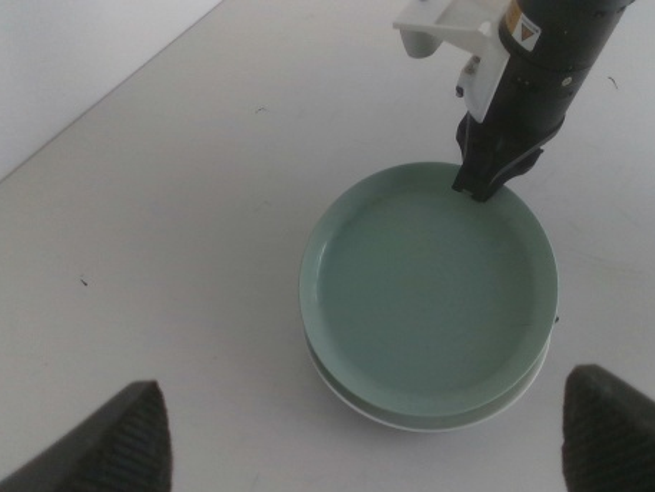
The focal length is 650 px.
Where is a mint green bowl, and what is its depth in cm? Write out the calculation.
Position in the image: (427, 278)
Edges: (428, 164), (428, 429)
Apparent size = 429 - 164 = 265 px
True size: about 18.6 cm
Distance = focal length * true size / apparent size = 650 * 18.6 / 265 = 45.6 cm
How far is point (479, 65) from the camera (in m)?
0.377
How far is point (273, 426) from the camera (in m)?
0.483
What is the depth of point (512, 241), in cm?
45.5
